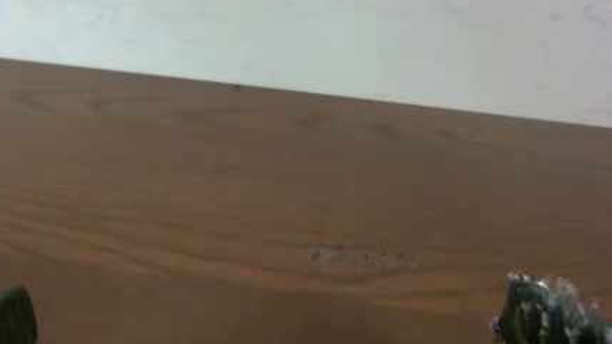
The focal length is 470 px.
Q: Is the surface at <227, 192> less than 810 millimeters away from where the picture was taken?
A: Yes
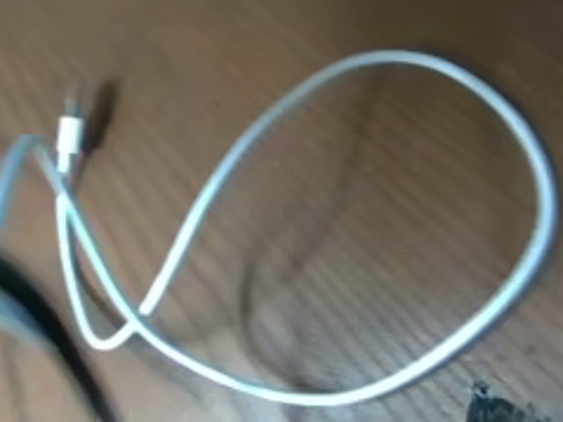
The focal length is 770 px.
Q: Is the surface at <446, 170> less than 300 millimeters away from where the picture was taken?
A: Yes
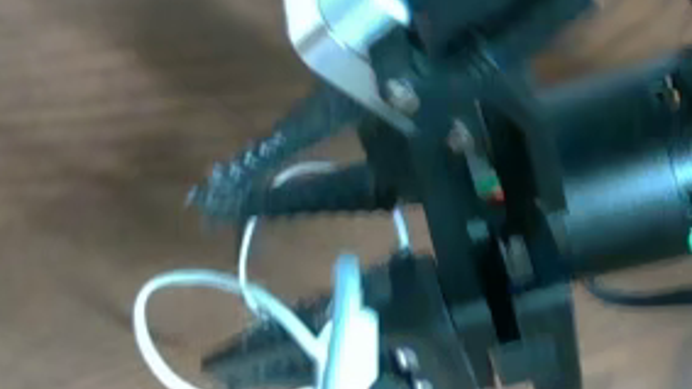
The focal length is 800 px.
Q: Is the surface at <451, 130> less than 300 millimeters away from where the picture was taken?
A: Yes
